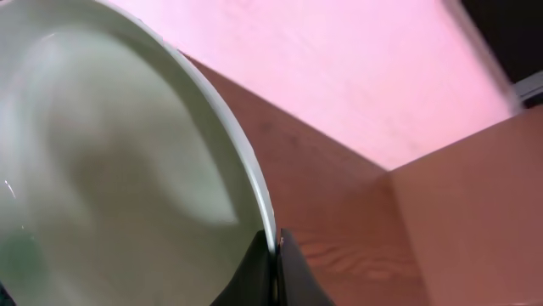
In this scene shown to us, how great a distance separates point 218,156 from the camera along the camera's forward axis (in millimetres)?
102

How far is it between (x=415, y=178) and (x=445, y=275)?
0.903ft

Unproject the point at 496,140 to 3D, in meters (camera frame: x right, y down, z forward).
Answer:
(0.598, -0.029, 0.715)

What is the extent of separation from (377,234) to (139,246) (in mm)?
675

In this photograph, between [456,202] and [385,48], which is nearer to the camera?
[385,48]

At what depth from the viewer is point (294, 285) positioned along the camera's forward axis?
2.39 inches

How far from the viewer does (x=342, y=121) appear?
69.8cm

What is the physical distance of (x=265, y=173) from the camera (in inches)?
20.51

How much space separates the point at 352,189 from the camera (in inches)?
28.00

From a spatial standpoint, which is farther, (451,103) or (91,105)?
(451,103)

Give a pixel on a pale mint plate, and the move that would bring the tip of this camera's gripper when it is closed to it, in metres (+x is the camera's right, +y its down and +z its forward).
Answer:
(111, 171), offset (-0.072, -0.026, 0.030)

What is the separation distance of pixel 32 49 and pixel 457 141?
3.057 feet

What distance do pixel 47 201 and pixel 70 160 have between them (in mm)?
26

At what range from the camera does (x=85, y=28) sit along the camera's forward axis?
0.107 metres

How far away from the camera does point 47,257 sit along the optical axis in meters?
0.136

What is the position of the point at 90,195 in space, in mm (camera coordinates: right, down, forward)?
(-85, 21, 130)

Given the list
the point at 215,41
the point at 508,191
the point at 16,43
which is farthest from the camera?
the point at 508,191

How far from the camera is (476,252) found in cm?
66.6
